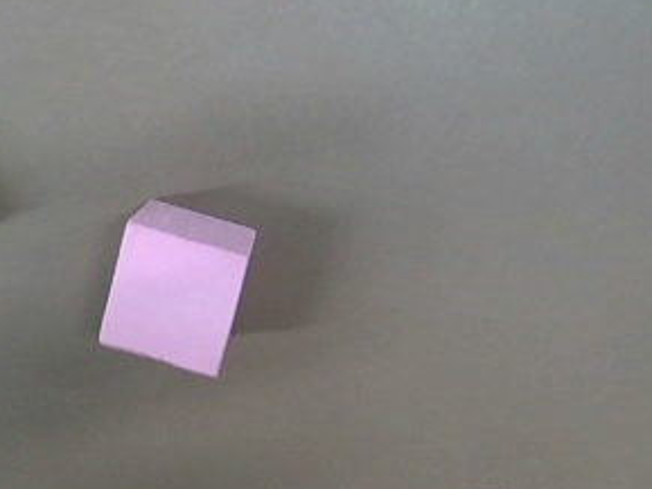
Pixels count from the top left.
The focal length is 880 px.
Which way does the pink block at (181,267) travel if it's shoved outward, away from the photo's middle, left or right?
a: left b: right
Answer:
a
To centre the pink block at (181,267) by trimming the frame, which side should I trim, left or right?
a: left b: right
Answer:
b
